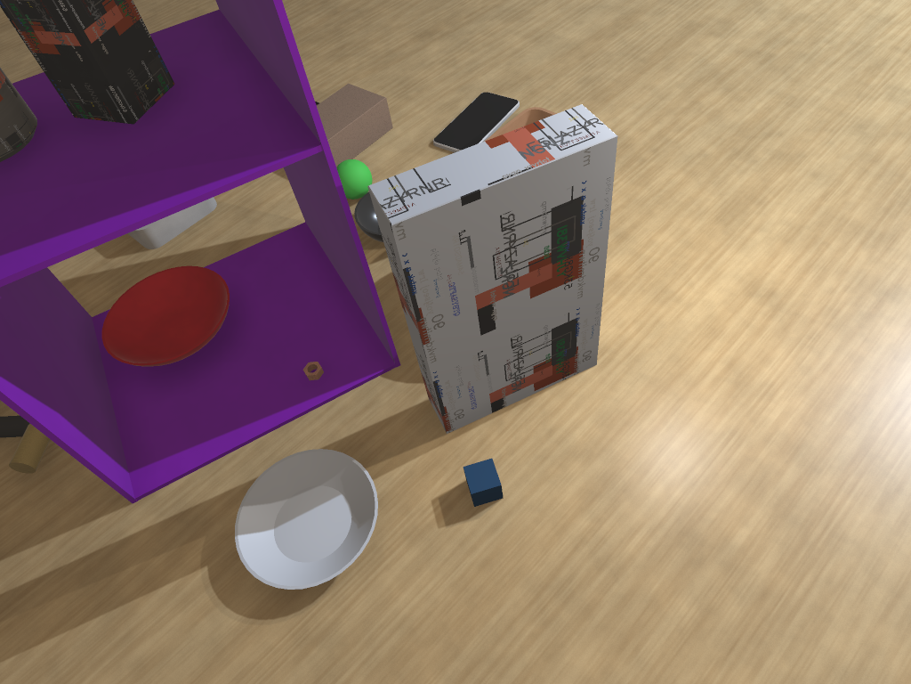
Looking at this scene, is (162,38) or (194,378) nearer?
(162,38)

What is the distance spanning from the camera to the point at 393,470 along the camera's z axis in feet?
2.19

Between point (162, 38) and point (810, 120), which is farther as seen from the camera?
point (810, 120)

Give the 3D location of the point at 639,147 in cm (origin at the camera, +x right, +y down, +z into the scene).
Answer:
(27.2, -28.8, 94.2)

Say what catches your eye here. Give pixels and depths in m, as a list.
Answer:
- ball (354, 178): 0.905 m
- plate (306, 519): 0.642 m

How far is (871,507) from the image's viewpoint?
58.6 centimetres

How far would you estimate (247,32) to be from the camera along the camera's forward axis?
1.908 ft

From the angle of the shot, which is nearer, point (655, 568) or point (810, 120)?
point (655, 568)

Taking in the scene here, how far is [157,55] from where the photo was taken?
1.870 ft

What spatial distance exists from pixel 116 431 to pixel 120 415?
2.9 centimetres

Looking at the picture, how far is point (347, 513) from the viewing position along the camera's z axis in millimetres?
641

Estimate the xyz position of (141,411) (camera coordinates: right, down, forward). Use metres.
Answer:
(-0.370, 0.082, 0.748)

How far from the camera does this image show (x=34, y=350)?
2.028 ft

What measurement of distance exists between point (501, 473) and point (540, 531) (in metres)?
0.07

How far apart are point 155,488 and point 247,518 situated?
0.419 feet

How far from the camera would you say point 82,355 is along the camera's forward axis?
743 millimetres

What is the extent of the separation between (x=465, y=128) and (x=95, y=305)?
1.974 feet

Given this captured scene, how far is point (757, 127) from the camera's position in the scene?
0.94 m
